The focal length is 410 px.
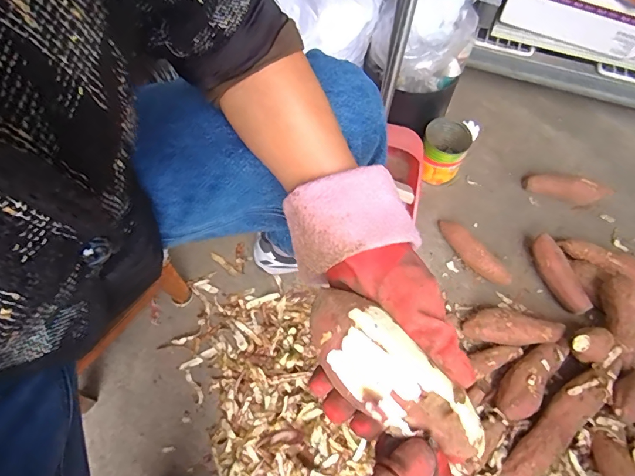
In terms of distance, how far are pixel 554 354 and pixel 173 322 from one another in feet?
2.309

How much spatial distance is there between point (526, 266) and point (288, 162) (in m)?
0.706

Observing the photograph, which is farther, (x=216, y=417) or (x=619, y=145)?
(x=619, y=145)

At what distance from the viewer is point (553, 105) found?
1055mm

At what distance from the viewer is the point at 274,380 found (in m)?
0.716

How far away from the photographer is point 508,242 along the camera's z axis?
2.887ft

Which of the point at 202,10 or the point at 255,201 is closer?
the point at 202,10

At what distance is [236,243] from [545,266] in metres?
0.630

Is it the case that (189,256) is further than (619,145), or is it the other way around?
(619,145)

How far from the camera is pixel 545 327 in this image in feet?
2.337

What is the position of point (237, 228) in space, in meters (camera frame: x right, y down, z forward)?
(-0.097, -0.012, 0.500)

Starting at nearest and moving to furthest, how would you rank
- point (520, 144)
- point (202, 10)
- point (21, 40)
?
point (21, 40)
point (202, 10)
point (520, 144)

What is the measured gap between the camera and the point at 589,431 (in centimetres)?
66.9

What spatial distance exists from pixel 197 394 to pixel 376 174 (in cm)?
58.1

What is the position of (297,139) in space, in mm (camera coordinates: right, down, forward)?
(-16, -78, 323)

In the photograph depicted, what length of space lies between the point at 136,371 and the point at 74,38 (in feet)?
2.338

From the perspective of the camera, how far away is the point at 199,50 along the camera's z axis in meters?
0.286

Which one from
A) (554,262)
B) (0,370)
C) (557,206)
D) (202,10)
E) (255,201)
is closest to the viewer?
(202,10)

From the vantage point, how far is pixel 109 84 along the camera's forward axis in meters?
0.181

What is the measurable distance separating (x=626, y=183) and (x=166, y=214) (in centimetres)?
102.8

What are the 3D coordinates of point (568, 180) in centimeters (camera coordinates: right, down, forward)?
(55.9, -12.8, 88.3)

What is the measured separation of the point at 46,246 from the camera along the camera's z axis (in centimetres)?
15.7

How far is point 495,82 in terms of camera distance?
1.107 m
